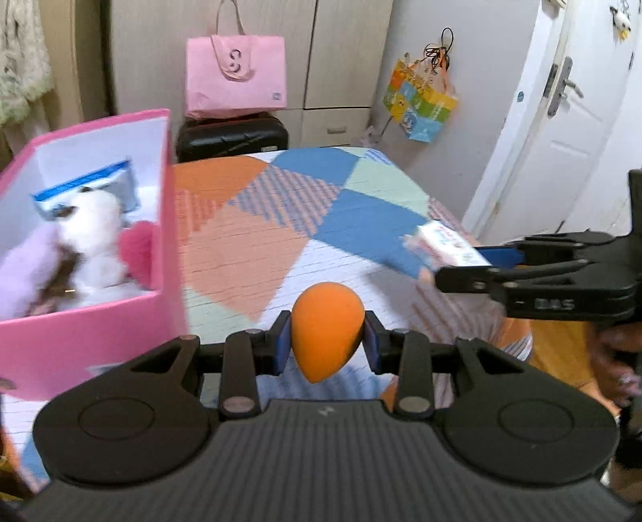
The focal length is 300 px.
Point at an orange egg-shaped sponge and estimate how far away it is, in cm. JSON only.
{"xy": [328, 314], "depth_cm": 12.9}
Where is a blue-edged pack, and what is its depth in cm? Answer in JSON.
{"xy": [114, 178], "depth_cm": 25.3}
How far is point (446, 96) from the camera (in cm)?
82.0
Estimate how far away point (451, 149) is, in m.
0.932
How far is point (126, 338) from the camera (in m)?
0.130
